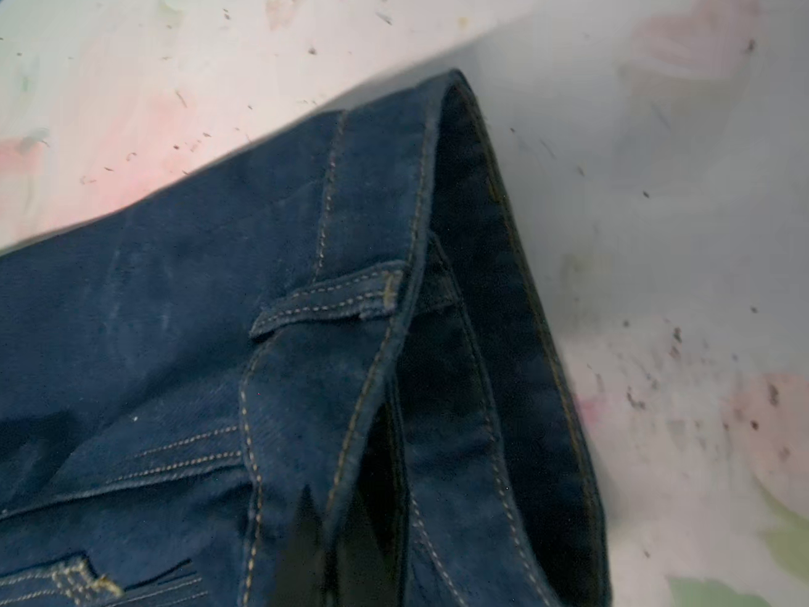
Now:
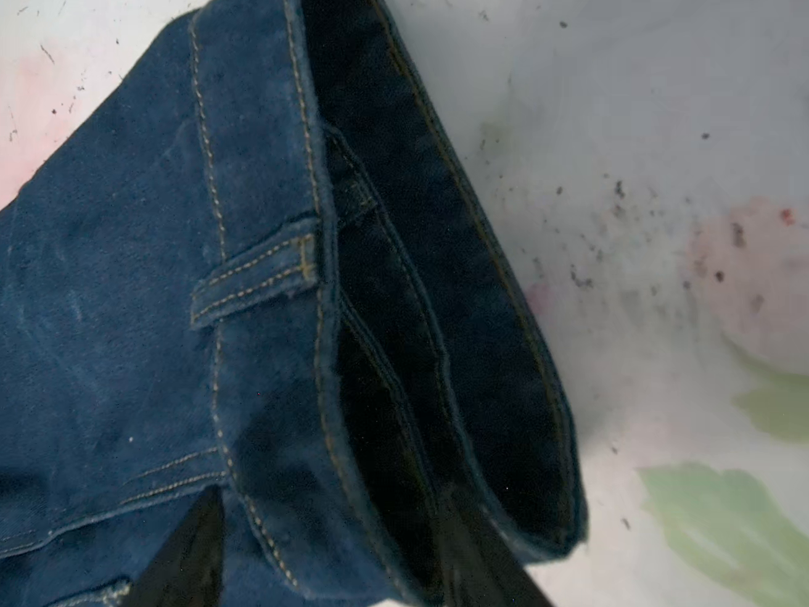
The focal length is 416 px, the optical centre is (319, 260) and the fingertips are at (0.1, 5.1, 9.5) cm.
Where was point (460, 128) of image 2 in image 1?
[543, 253]
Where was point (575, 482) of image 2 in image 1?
[603, 568]
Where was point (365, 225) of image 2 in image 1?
[445, 314]
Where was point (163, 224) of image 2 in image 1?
[255, 260]
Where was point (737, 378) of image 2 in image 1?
[762, 514]
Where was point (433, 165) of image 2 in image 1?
[510, 277]
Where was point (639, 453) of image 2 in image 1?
[668, 561]
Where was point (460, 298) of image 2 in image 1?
[517, 391]
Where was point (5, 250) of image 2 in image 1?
[110, 252]
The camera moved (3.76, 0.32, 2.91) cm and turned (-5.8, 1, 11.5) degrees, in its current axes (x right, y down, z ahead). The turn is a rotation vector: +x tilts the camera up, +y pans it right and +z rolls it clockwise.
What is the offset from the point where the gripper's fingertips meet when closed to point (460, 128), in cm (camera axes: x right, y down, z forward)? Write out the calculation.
In image 1: (543, 253)
Lens distortion: small
With the camera's turn undone = (543, 253) rotated by (5.8, -1, -11.5) degrees = (526, 167)
Disparity in x = 526 - 460 = 66 px
Pixels from centre = 526 - 319 = 207 px
Depth = (focal length × move right - pixels from centre × move ahead) / disparity = (416 × 3.76 - 207 × 2.91) / 66 = (1564.16 - 602.37) / 66 = 961.79 / 66 = 14.6 cm
Right of the camera ≈ 4.9 cm
Down from the camera ≈ -4.3 cm
From the fingertips = (right, down, depth) - fingertips = (4.9, -4.3, 14.6) - (0.1, 5.1, 9.5) = (4.8, -9.4, 5.1) cm
Is that point where the fingertips would close? no
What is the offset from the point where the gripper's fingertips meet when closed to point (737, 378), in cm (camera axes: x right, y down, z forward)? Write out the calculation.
In image 1: (762, 514)
Lens distortion: small
With the camera's turn undone = (762, 514) rotated by (5.8, -1, -11.5) degrees = (763, 371)
Disparity in x = 763 - 737 = 26 px
Pixels from centre = 763 - 319 = 444 px
Depth = (focal length × move right - pixels from centre × move ahead) / disparity = (416 × 3.76 - 444 × 2.91) / 26 = (1564.16 - 1292.04) / 26 = 272.12 / 26 = 10.5 cm
Right of the camera ≈ 10.6 cm
Down from the camera ≈ 2.7 cm
From the fingertips = (right, down, depth) - fingertips = (10.6, 2.7, 10.5) - (0.1, 5.1, 9.5) = (10.5, -2.4, 1.0) cm
Is that point where the fingertips would close? no
